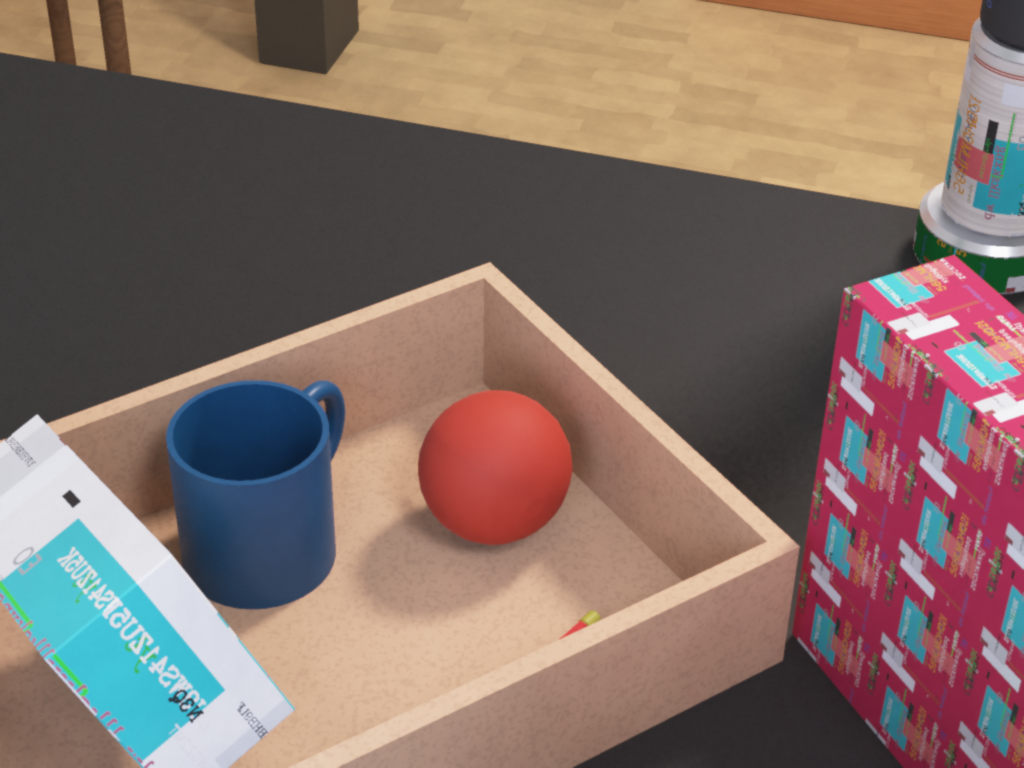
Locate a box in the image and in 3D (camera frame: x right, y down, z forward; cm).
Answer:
(123, 615), at (-14.8, 8.8, 74.3)

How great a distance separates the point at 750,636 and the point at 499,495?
13.7 centimetres

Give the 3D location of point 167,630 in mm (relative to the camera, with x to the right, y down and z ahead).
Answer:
(-133, 95, 755)

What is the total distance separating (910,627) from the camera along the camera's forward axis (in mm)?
840

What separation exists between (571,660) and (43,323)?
44.5cm

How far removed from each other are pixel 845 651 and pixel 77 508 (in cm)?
35.3

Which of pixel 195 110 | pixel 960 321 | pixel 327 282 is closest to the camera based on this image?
pixel 960 321

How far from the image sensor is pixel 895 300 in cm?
80.6

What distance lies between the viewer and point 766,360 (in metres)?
1.11

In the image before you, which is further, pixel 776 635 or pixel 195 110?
pixel 195 110

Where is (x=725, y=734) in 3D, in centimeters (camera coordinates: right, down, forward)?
(9.8, 16.0, 89.4)

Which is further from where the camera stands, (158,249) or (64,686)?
(158,249)

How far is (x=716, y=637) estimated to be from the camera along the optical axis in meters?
0.89

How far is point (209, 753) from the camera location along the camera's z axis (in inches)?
30.82

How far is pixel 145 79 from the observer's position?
52.82 inches

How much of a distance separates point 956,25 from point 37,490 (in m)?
2.28

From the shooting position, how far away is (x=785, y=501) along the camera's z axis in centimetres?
101.7

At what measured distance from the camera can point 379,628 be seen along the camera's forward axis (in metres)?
0.94
